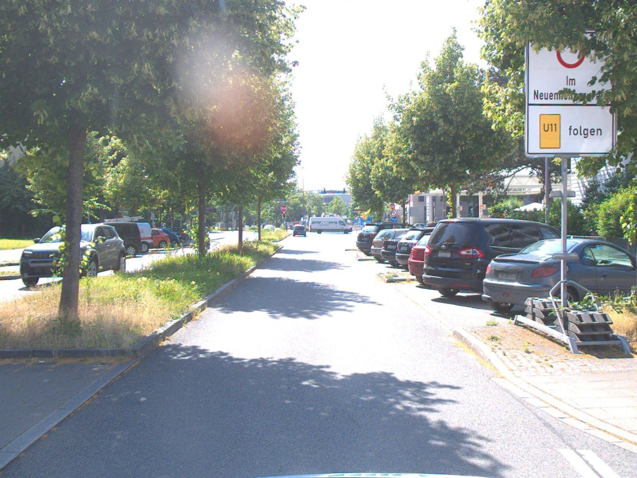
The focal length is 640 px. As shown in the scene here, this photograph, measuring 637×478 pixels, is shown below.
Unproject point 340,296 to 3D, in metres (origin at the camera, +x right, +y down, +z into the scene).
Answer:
(0.46, 1.16, 13.57)

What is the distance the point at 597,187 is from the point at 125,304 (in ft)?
107

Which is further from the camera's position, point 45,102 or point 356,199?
point 356,199

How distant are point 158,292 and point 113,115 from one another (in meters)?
3.42

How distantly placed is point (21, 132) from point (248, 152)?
10.9 metres

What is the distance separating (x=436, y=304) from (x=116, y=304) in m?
6.09

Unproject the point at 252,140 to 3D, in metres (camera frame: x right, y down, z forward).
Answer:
(-1.92, -2.75, 18.87)

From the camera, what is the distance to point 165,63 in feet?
26.5

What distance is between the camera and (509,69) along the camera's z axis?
28.1ft

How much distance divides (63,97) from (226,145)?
10416 mm

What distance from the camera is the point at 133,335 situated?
7.44 m

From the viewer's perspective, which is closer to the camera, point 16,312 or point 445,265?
point 16,312

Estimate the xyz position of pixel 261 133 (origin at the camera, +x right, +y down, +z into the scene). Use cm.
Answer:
(-169, -300, 1921)

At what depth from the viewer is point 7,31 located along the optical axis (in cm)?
742

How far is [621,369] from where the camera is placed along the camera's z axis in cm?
651

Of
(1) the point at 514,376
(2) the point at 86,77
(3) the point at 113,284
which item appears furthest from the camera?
(3) the point at 113,284

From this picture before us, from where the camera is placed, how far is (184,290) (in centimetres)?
1174

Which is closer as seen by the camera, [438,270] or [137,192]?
[438,270]

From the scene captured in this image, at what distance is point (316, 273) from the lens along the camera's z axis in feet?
64.6

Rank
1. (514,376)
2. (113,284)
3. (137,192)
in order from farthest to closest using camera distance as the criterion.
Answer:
(137,192)
(113,284)
(514,376)

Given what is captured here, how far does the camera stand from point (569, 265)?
10621 mm

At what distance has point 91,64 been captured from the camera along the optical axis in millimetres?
7460

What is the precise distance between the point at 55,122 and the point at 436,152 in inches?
519
